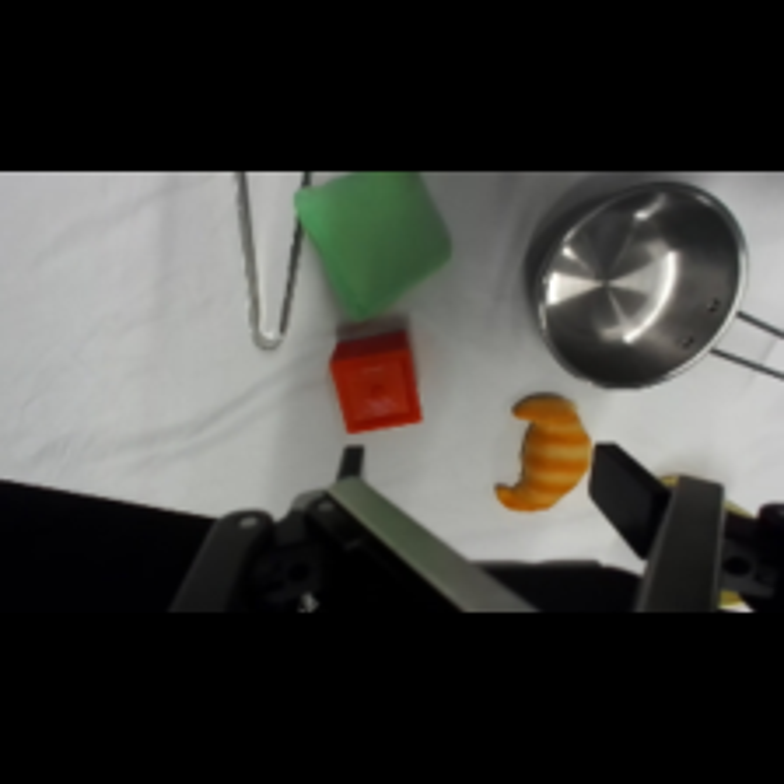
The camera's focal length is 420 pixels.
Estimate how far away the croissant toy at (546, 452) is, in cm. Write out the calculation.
True size ~ 9.9 cm
Edges: (535, 507), (559, 398)
Size in pixels = sqrt((559 - 535)**2 + (507 - 398)**2) = 112 px
Distance from the camera = focal length * true size / size in pixels = 420 * 9.9 / 112 = 37.1 cm
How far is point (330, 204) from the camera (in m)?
0.245
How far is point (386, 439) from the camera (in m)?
0.366
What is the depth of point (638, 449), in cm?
37.2
